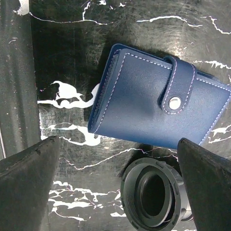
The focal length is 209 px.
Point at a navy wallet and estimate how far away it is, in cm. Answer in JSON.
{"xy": [146, 96], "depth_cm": 15.6}
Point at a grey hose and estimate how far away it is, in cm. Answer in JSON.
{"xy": [154, 195], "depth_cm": 20.0}
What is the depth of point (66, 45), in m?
0.149
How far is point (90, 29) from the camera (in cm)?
14.8
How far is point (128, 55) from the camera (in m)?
0.140
